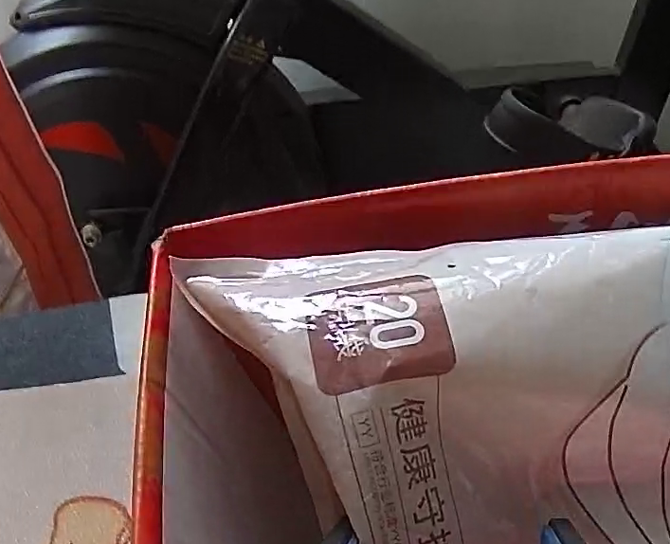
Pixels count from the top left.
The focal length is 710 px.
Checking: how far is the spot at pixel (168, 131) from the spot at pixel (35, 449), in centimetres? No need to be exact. 45 centimetres.
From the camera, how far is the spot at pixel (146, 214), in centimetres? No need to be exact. 77 centimetres.
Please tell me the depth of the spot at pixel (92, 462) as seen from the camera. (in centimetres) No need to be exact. 30 centimetres.
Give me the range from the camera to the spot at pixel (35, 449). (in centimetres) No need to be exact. 31 centimetres.
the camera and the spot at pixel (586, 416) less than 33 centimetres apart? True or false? True.
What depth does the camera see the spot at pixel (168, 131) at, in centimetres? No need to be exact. 70 centimetres.
